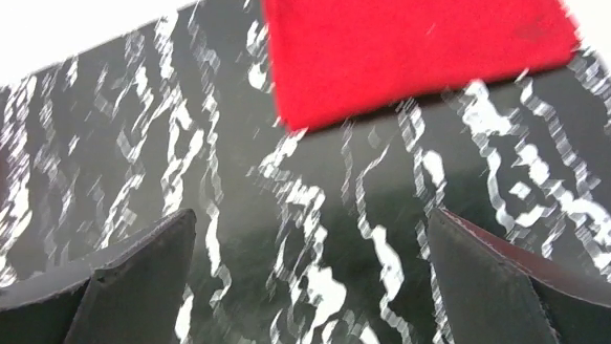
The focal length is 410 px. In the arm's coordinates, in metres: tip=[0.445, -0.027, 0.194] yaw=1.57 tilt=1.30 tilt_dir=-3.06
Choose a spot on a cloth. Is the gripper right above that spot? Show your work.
Cloth: pixel (392, 4)
Spot straight below the gripper: (382, 284)
Offset right in the image ≈ 0.032 m
Offset up in the image ≈ 0.241 m
Image right, in the arm's axes = (cos(yaw), sin(yaw)) = (cos(1.57), sin(1.57)) = (0.001, 1.000)
Image up, in the arm's axes = (-sin(yaw), cos(yaw)) = (-1.000, 0.001)
Move = offset right × image right + offset up × image up = 0.032 × (0.001, 1.000) + 0.241 × (-1.000, 0.001) = (-0.241, 0.032) m
Target = tip + move = (0.445, -0.027) + (-0.241, 0.032) = (0.204, 0.005) m
Distance to move = √((-0.241)² + 0.032²) = 0.243 m
Lined up (within 0.02 m)? 0.243 ≥ 0.02, so no
